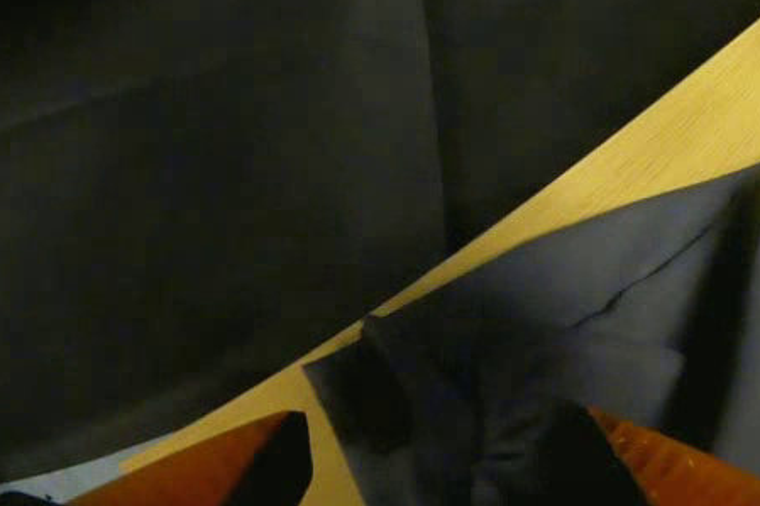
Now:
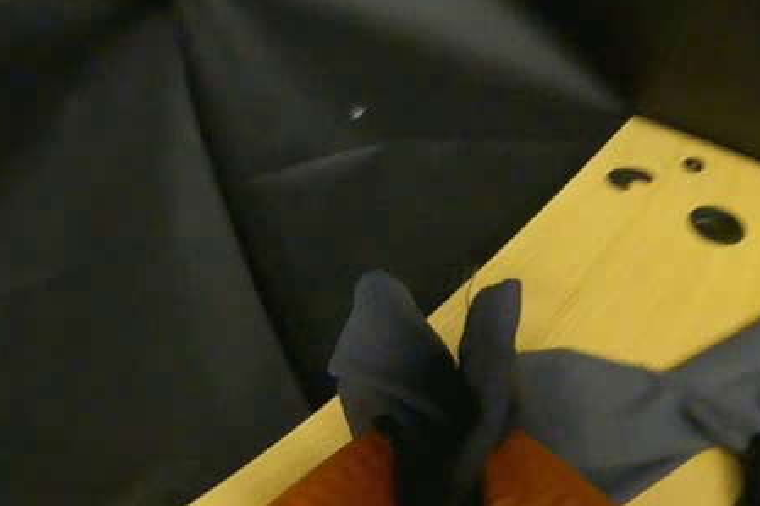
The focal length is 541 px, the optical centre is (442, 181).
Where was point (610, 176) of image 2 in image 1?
out of view
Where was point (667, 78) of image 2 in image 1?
out of view
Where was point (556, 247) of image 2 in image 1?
out of view
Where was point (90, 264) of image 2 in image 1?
[256, 57]
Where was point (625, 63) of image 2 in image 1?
out of view
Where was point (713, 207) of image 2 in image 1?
out of view
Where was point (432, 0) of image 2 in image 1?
out of view
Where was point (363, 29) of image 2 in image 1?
out of view
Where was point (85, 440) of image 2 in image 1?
[192, 283]
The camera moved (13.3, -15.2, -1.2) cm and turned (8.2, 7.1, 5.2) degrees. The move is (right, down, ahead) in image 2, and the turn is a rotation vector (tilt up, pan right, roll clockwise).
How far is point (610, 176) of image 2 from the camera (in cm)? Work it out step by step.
In image 1: out of view, so can't triangulate
Estimated depth ≈ 52.2 cm
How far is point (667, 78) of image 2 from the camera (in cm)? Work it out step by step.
In image 1: out of view, so can't triangulate
Estimated depth ≈ 50.8 cm
